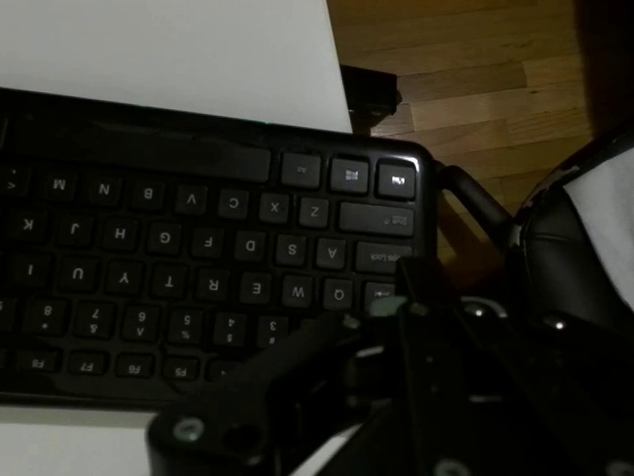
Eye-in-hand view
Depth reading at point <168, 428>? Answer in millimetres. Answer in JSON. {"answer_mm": 85}
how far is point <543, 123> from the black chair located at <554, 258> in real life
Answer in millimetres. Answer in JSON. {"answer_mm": 624}
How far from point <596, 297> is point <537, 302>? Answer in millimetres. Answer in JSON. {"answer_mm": 69}
